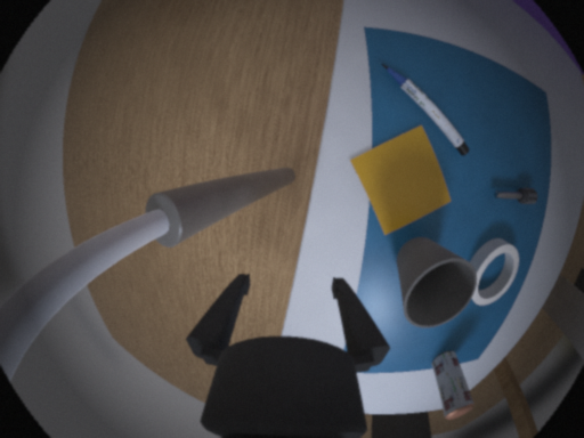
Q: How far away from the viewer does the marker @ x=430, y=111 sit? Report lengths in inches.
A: 6.3
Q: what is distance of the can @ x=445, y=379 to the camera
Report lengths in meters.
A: 0.196
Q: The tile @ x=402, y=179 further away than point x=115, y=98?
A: No
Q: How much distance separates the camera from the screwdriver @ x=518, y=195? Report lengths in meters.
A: 0.144
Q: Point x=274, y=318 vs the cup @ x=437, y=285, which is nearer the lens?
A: cup @ x=437, y=285
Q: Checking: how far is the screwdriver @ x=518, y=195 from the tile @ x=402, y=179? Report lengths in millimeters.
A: 186
